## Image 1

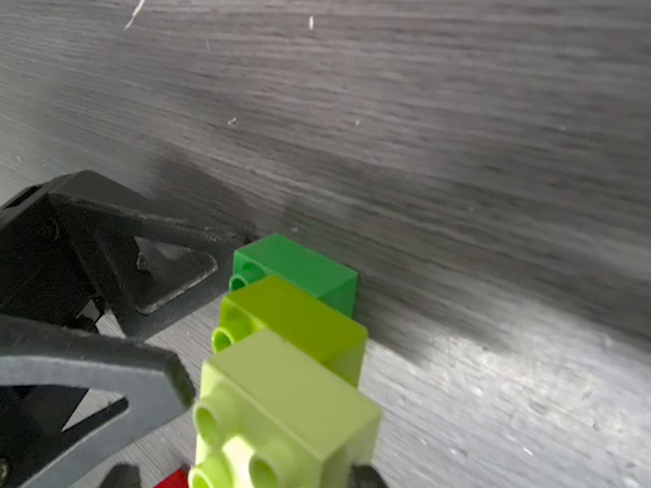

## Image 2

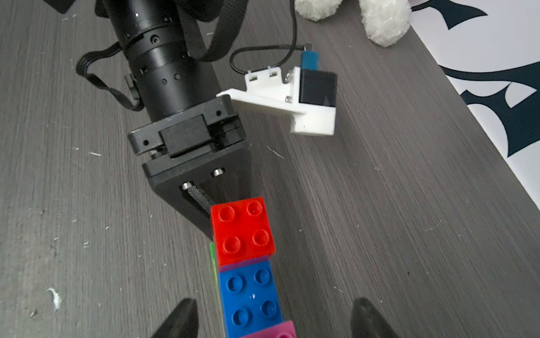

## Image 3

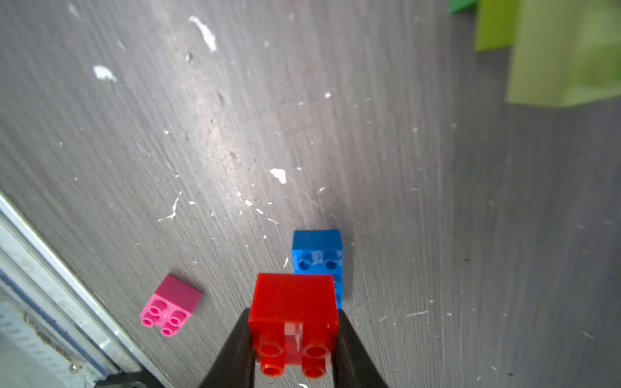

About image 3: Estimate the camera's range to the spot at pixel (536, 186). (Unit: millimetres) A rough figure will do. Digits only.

125

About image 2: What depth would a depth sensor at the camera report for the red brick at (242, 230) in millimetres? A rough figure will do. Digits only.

151

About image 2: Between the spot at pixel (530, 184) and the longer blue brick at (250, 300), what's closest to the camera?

longer blue brick at (250, 300)

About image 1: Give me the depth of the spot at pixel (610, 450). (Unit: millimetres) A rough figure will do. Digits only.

120

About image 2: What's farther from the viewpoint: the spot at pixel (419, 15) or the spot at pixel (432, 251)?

spot at pixel (419, 15)

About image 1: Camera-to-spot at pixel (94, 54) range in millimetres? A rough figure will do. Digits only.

204

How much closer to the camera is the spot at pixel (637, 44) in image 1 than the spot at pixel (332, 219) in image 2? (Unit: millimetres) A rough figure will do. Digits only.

178

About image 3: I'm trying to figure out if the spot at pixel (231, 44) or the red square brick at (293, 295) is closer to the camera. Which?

red square brick at (293, 295)

